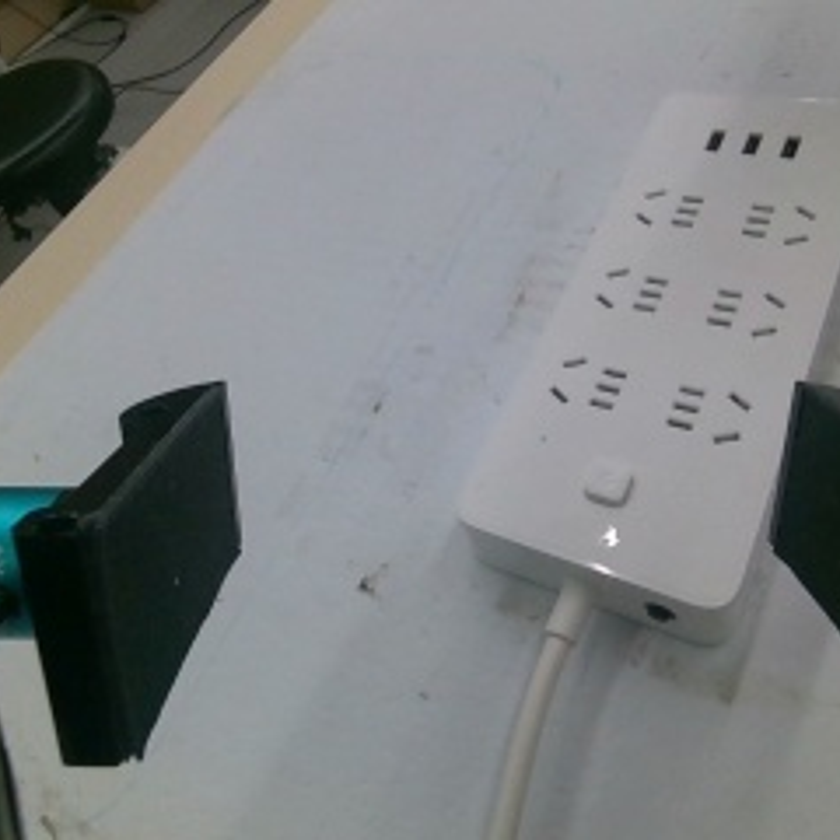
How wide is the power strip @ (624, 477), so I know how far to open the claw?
Approximately 8.2 cm.
